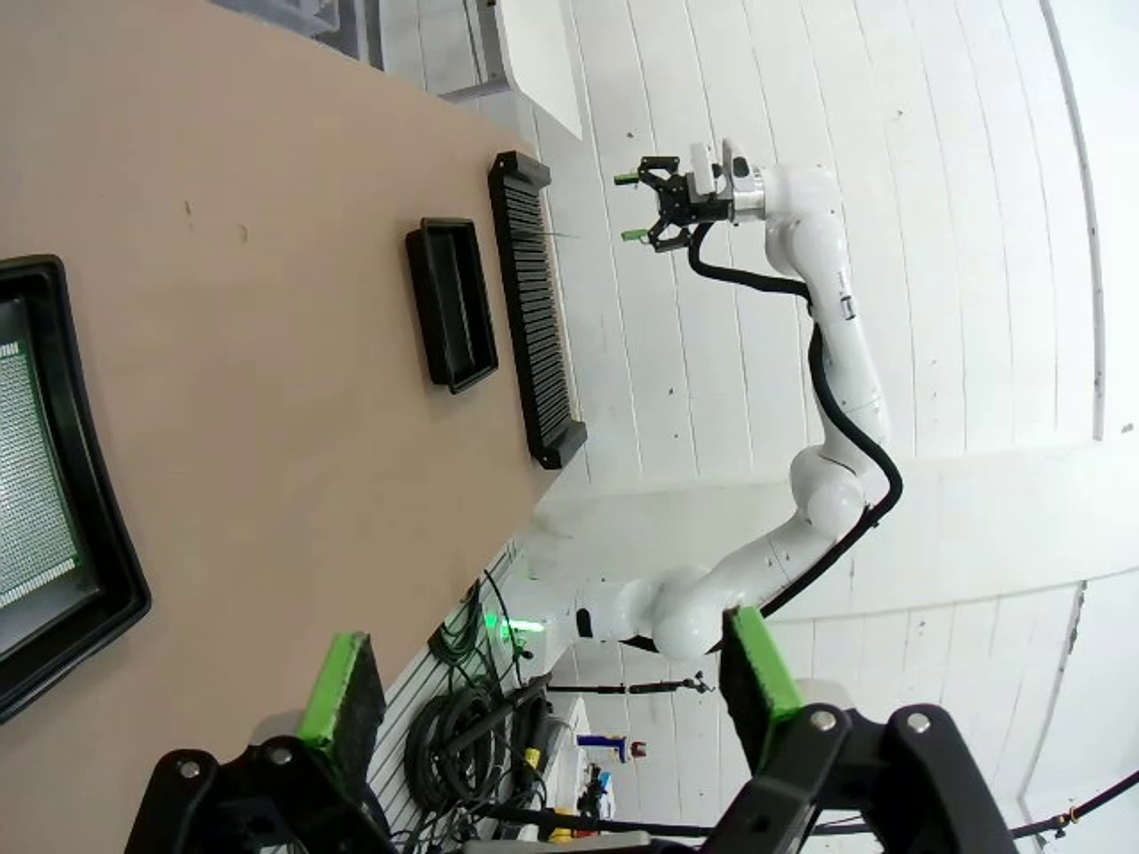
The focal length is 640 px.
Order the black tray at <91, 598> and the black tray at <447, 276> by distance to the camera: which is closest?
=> black tray at <91, 598>
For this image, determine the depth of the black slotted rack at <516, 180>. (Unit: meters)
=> 0.920
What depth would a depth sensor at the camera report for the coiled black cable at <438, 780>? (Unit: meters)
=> 0.823
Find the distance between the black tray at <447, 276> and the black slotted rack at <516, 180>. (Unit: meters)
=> 0.282
